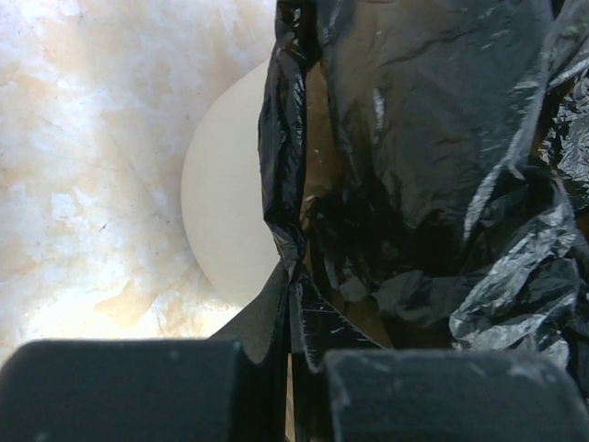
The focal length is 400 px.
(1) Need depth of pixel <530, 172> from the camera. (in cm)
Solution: approximately 10 centimetres
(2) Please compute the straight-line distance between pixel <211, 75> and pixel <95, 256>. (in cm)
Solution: approximately 16 centimetres
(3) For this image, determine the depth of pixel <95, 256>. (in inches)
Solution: approximately 10 inches
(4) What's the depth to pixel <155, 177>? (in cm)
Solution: approximately 29 centimetres
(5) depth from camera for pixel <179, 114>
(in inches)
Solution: approximately 12 inches
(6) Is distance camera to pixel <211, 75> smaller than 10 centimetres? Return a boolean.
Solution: false
